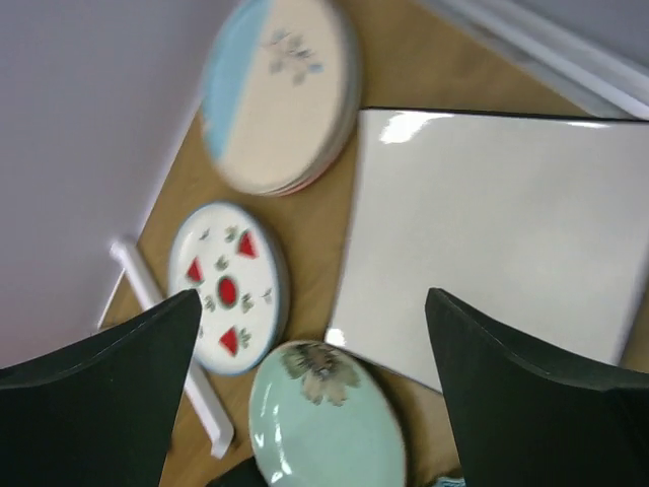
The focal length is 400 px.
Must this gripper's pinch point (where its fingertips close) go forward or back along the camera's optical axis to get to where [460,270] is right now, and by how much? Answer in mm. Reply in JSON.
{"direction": "forward", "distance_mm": 152}

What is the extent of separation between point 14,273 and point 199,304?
563 mm

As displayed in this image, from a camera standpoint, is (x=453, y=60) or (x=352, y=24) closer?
(x=453, y=60)

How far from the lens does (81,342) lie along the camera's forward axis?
0.097 meters

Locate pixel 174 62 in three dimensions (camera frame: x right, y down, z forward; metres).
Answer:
(-0.194, -0.233, 0.503)

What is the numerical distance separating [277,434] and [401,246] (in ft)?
0.864

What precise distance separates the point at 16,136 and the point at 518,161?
51.7 centimetres

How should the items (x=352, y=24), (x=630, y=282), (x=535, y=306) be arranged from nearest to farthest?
1. (x=630, y=282)
2. (x=535, y=306)
3. (x=352, y=24)

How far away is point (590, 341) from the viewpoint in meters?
0.252

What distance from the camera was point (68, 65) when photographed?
16.94 inches

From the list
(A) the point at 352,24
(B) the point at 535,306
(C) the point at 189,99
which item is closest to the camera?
(B) the point at 535,306

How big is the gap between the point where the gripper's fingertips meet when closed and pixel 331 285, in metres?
0.243

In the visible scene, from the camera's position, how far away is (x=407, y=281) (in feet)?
1.078

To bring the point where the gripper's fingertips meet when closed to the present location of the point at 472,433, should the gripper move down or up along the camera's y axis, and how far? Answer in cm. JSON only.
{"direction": "down", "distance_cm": 3.0}

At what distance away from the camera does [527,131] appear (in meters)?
0.267

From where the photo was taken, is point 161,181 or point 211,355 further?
point 161,181

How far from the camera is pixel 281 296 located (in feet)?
1.366

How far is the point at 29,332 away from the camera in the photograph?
2.113 feet

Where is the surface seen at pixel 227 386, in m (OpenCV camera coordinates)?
(-0.126, 0.177, 0.500)

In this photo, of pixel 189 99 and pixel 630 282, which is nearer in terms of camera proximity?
pixel 630 282

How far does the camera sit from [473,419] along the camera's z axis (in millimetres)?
103

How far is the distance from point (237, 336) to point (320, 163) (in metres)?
0.222

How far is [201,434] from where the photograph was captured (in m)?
0.540

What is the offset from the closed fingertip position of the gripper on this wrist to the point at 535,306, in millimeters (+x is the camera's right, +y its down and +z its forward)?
(149, 22, 122)

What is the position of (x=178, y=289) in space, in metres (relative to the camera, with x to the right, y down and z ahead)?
(-0.196, 0.058, 0.524)

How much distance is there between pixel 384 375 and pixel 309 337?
91 millimetres

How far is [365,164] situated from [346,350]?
170mm
